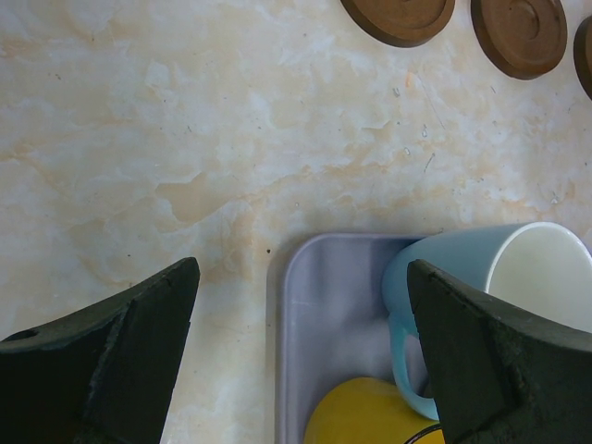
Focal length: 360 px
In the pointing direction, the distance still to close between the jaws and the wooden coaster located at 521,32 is 10.4 inches.
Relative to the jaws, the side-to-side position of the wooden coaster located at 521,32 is 7.8 inches right.
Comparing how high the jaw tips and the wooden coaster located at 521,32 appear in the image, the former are lower.
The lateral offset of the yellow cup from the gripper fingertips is 1.4 inches right.
